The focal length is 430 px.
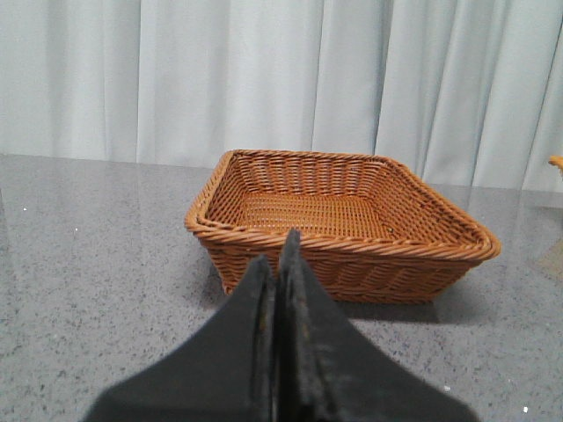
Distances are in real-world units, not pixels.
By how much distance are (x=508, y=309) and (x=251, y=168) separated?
0.367m

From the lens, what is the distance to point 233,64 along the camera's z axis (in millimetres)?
747

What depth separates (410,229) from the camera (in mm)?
449

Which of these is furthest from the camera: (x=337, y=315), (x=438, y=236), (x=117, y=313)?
(x=438, y=236)

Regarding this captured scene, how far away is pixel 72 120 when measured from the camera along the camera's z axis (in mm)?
769

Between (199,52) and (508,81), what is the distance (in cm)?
53.6

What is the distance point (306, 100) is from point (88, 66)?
0.377 m

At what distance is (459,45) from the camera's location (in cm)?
73.7

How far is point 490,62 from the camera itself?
763mm

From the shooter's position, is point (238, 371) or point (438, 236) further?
point (438, 236)

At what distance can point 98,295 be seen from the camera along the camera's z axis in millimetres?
340

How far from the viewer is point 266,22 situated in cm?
72.7

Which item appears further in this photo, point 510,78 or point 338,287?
point 510,78

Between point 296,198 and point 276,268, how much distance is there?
27.7cm

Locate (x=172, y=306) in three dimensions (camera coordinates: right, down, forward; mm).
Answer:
(-84, 88, 332)

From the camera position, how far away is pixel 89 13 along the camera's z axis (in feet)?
2.360

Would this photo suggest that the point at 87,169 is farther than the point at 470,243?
Yes

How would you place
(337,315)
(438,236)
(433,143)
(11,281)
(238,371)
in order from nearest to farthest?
(238,371) → (337,315) → (11,281) → (438,236) → (433,143)

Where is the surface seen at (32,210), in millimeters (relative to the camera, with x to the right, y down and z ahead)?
(-297, 23, 517)

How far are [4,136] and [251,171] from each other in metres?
0.485

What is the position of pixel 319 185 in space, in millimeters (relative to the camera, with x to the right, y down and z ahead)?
(54, -8, 619)

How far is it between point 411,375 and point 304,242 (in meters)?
0.236

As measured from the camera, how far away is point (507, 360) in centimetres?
29.5
